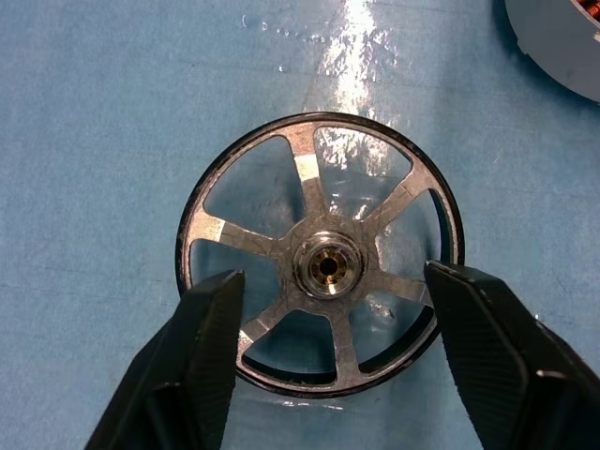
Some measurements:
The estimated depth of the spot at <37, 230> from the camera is 14.1 cm.
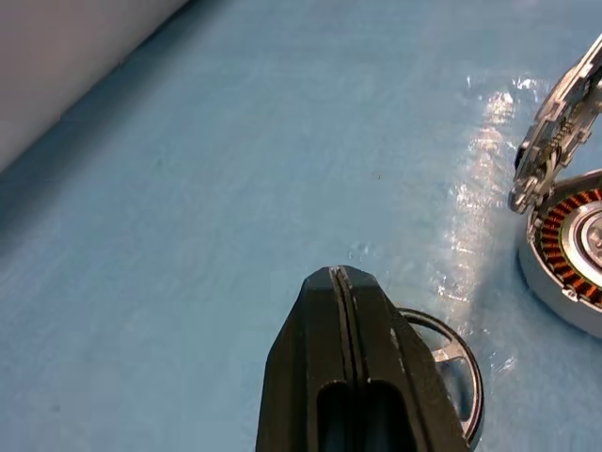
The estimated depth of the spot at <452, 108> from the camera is 31.4 cm.
